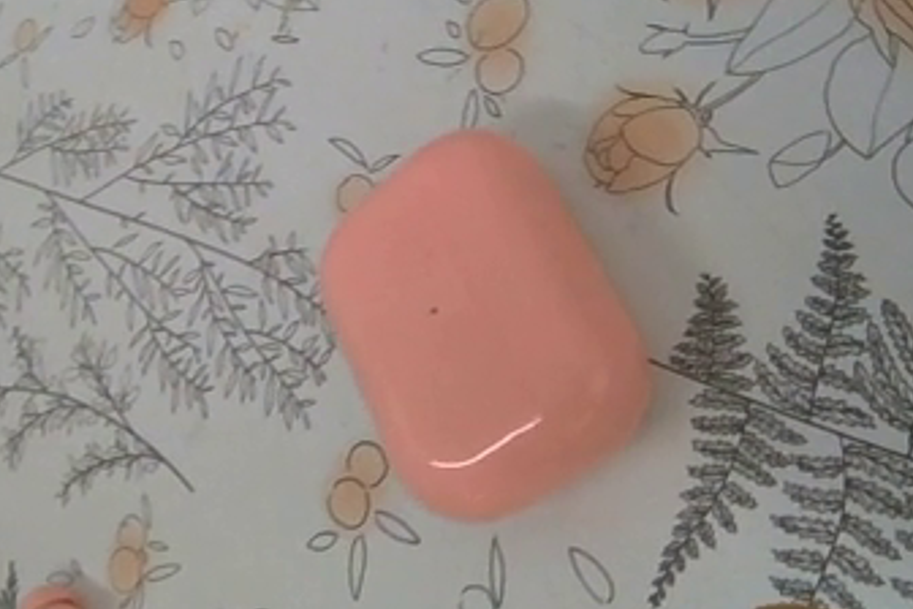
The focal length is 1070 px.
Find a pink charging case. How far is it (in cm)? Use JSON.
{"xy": [485, 324], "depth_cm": 15.9}
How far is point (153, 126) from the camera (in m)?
0.253
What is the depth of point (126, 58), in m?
0.264
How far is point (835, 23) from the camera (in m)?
0.157
